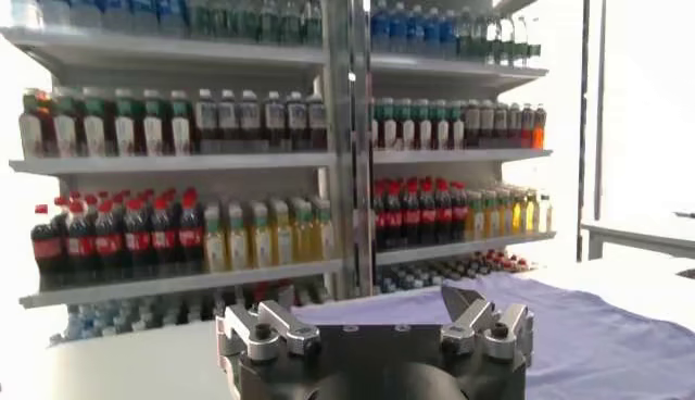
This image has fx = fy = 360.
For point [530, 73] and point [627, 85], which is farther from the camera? point [627, 85]
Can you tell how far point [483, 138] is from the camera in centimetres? 98.8
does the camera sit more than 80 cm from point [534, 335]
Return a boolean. false
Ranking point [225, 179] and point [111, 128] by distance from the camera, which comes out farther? point [225, 179]
